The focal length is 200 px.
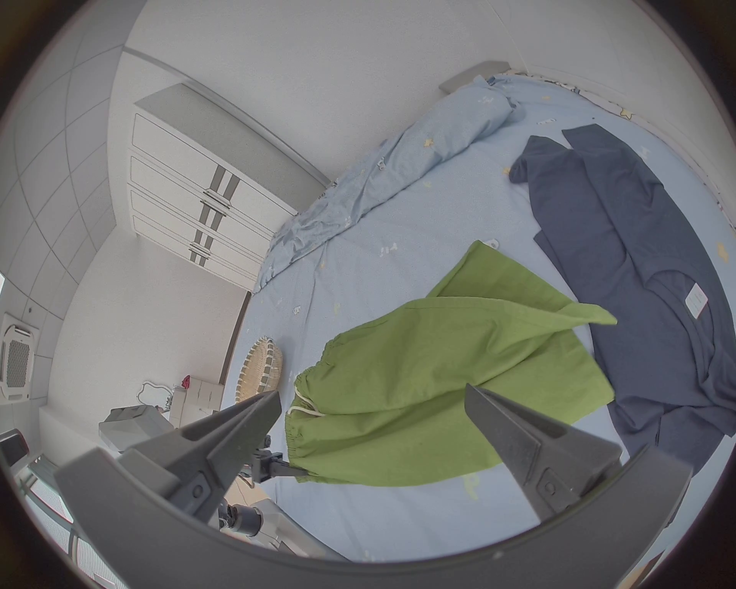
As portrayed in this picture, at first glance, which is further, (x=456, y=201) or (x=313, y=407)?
(x=456, y=201)

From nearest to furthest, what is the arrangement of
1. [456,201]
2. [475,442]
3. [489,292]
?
[475,442] → [489,292] → [456,201]

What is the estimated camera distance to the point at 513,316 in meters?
0.194

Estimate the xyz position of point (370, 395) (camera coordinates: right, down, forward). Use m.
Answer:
(0.005, 0.145, 0.266)

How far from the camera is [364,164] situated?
27.47 inches

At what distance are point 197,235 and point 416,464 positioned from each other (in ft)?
7.375

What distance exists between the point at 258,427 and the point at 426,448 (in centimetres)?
24.8

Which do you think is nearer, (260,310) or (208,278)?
(260,310)

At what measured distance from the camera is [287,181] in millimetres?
1309

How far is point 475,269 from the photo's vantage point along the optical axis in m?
0.280

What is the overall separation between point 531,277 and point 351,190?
660mm

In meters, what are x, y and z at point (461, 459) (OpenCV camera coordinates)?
(0.118, 0.204, 0.187)

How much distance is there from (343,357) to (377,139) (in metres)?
1.579

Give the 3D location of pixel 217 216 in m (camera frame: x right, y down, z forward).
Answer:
(-1.211, -0.637, 1.308)

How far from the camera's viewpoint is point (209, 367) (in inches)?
98.71

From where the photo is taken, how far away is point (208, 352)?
8.343ft

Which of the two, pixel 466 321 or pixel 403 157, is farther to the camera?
pixel 403 157

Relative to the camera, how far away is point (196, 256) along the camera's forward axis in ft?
5.732

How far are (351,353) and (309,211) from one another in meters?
0.975

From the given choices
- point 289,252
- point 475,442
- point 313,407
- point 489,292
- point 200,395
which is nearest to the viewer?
point 475,442

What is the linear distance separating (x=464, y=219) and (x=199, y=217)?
194.0 cm

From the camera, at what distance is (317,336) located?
523 millimetres

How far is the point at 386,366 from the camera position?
0.272 metres
